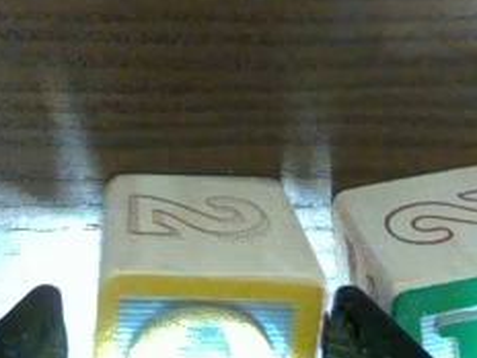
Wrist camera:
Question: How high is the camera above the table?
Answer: 0.102 m.

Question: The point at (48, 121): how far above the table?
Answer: 0.000 m.

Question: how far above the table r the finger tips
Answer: 0.021 m.

